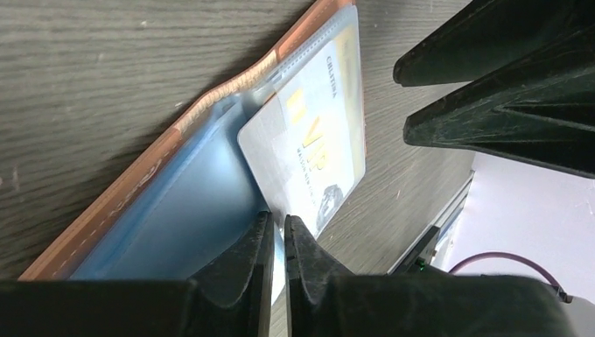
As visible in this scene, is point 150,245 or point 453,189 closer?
point 150,245

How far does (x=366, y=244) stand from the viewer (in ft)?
0.947

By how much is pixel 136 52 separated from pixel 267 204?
69 millimetres

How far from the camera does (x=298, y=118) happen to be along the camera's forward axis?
0.453 ft

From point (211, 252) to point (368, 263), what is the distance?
21.4 cm

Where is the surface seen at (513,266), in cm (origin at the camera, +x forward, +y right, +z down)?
(65.8, 37.2, 16.9)

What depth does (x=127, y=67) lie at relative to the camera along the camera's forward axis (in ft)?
0.292

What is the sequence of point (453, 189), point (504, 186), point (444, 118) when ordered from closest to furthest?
point (444, 118), point (453, 189), point (504, 186)

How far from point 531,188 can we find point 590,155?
533mm

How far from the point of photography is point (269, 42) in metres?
0.129

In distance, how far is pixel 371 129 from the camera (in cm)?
22.6

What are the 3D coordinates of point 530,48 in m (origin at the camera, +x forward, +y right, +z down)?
(0.166, 0.100, -0.052)

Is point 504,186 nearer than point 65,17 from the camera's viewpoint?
No

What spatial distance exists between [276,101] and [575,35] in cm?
9.7

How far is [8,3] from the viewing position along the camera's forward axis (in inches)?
2.62

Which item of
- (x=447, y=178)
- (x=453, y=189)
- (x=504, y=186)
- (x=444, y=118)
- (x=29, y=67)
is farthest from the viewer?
(x=504, y=186)

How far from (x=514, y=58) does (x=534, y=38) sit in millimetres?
11

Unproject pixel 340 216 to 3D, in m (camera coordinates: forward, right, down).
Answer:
(0.229, 0.026, 0.029)

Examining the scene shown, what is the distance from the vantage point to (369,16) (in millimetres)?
180

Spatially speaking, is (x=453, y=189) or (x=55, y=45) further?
(x=453, y=189)

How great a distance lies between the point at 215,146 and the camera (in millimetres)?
112

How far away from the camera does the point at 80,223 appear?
0.291 feet

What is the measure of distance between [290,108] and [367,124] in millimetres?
96
